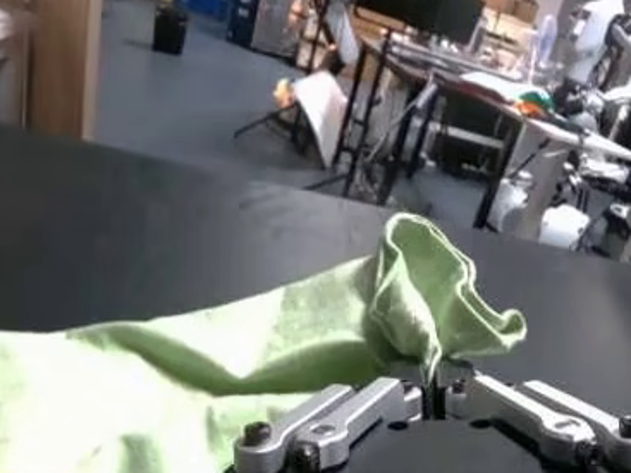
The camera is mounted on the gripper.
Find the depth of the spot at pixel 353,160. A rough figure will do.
2.4 m

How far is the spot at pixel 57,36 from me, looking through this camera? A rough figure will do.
1.0 m

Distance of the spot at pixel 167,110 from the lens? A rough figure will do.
3.5 m

